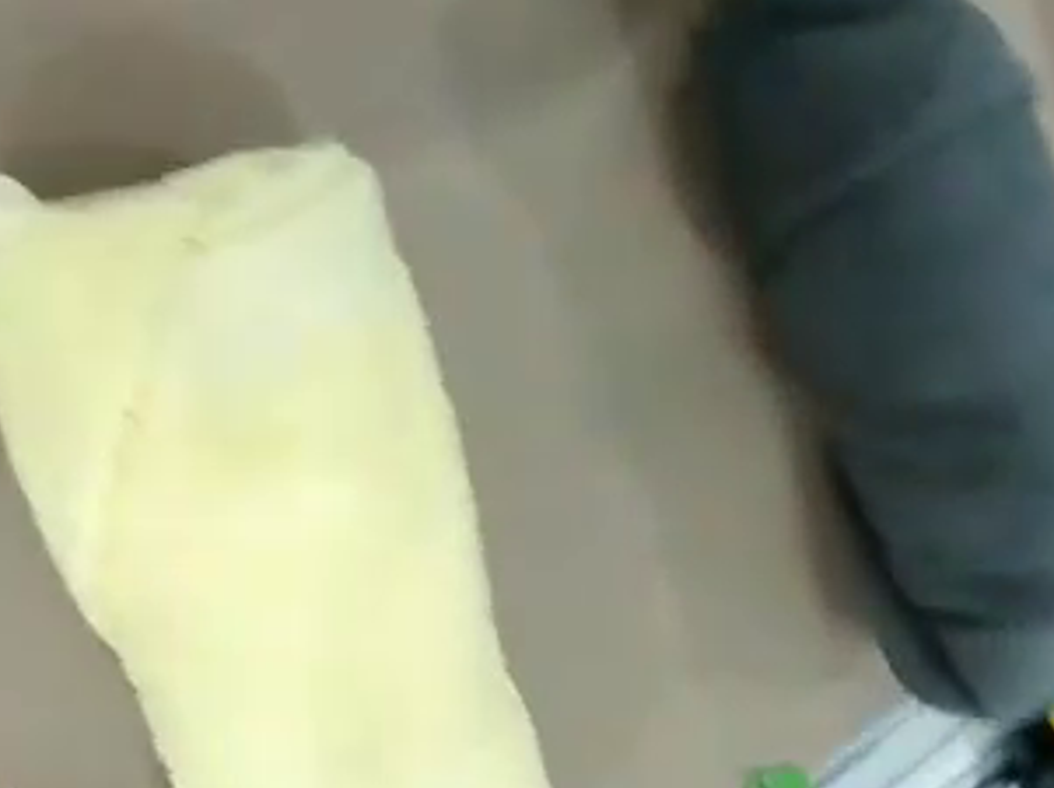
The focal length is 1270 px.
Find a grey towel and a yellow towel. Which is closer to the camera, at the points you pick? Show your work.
Grey towel: pixel (919, 299), depth ≈ 26.2 cm
Yellow towel: pixel (271, 614), depth ≈ 21.3 cm
Depths: 21.3 < 26.2
Closer to the camera: yellow towel
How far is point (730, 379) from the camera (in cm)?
31.9
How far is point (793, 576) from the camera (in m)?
0.34
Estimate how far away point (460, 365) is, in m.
0.29
